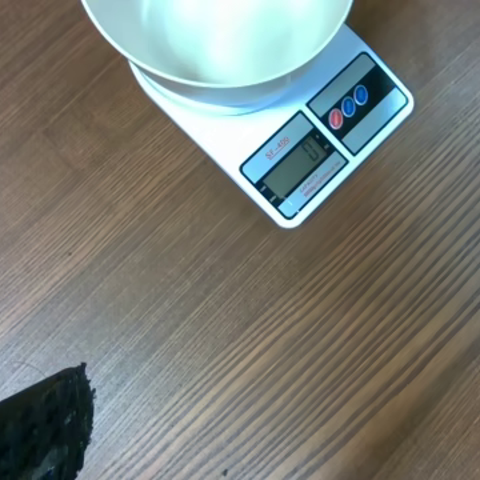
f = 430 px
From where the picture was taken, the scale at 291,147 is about thirty-three centimetres away.
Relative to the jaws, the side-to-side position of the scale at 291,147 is one centimetre to the left.
